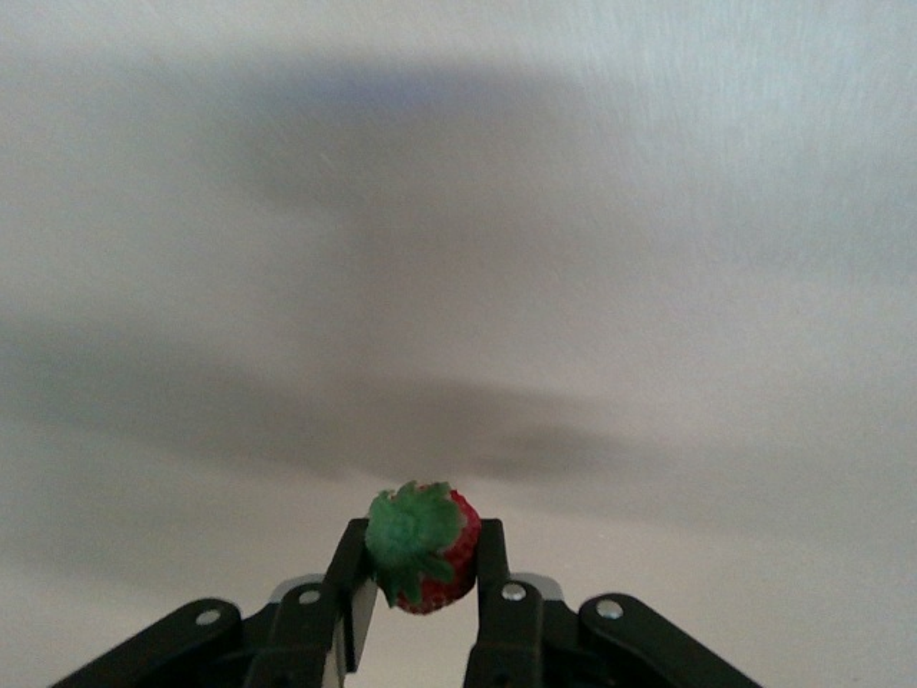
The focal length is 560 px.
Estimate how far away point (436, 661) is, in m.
0.248
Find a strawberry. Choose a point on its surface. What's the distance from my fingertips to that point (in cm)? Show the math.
Where the fingertips would meet: at (425, 548), depth ≈ 16.4 cm
Strawberry: at (424, 526), depth ≈ 14.0 cm
Forward = object depth - fingertip depth = 14.0 - 16.4 = -2.4 cm
Right of the fingertips ≈ 0.1 cm
Down from the fingertips ≈ -1.4 cm
Distance = √(forward² + right² + down²) = √((-2.4)² + 0.1² + (-1.4)²) = 2.8 cm
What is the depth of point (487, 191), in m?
0.160
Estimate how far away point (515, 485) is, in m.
0.202
